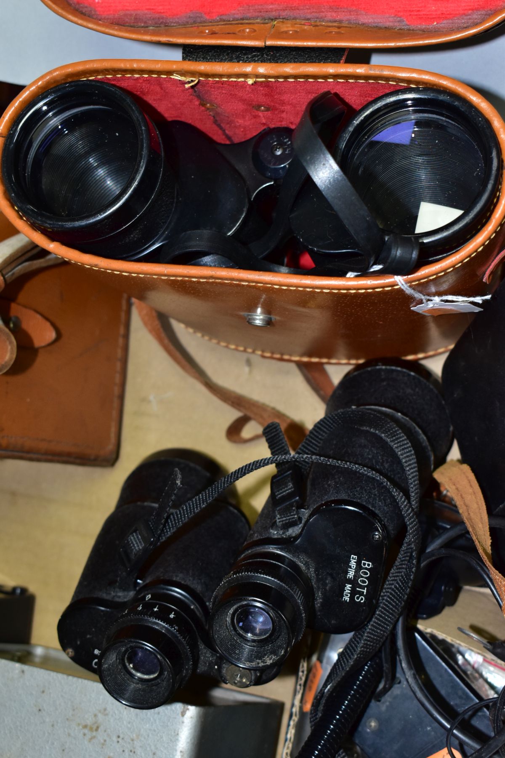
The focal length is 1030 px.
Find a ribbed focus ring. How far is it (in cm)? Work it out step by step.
Position in the image: (272, 582)
Opposite edges: (226, 577), (304, 593)
Size in pixels = sqrt((304 - 226)**2 + (593 - 577)**2) = 80 px
True size ~ 3.7 cm
Depth = focal length * true size / size in pixels = 1030 * 3.7 / 80 = 47.6 cm
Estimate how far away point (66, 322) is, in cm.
63.5
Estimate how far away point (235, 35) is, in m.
0.517
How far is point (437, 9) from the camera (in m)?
0.511
